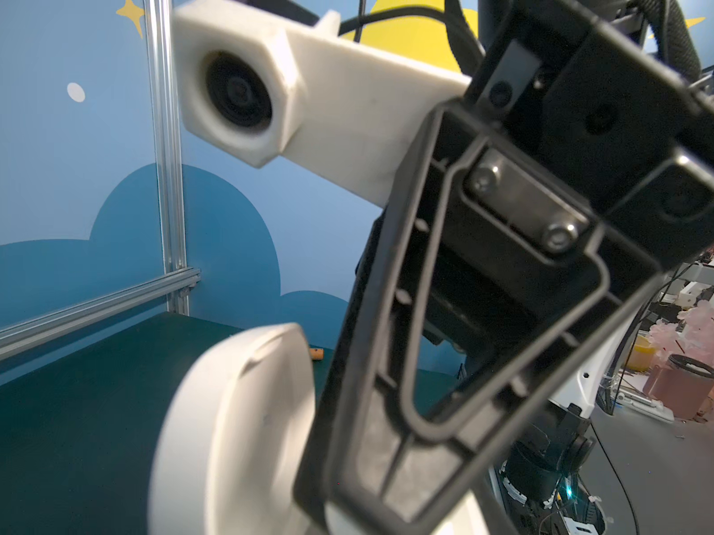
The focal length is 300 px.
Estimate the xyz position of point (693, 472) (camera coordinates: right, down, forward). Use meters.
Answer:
(0.591, 0.333, 0.456)

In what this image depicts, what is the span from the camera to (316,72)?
0.315ft

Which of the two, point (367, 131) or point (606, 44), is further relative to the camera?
point (367, 131)

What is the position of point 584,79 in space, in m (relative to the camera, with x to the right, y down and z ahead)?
(0.048, -0.037, 0.065)

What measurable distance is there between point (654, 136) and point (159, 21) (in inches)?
31.88

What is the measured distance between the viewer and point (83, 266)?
563 millimetres

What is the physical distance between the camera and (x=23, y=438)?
38.2 centimetres

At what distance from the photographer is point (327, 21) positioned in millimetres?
98

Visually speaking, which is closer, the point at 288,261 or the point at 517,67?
the point at 517,67

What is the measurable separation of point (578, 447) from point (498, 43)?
16.37 inches

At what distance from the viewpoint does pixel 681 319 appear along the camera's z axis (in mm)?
744

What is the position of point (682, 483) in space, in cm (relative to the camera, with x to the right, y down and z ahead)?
(54.0, 33.1, 43.1)

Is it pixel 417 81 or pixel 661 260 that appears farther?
pixel 417 81

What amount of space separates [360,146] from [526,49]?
5.2 cm

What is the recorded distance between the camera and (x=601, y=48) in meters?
0.062

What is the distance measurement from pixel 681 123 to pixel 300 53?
93 millimetres

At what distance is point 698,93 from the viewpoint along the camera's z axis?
6.0 centimetres

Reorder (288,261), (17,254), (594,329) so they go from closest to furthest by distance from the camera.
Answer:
(594,329), (17,254), (288,261)

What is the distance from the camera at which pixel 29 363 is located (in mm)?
490

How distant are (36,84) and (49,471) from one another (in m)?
0.489

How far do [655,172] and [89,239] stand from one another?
73.4cm

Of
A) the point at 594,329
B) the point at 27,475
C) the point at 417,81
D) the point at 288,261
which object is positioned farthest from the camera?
the point at 288,261

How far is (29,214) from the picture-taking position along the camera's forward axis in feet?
1.587
